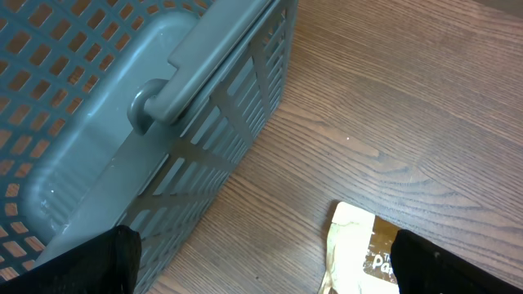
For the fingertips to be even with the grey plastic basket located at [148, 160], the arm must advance thirty-three millimetres.
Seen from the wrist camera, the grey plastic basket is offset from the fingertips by fifty millimetres left.
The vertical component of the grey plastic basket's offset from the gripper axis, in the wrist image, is fifteen millimetres up.
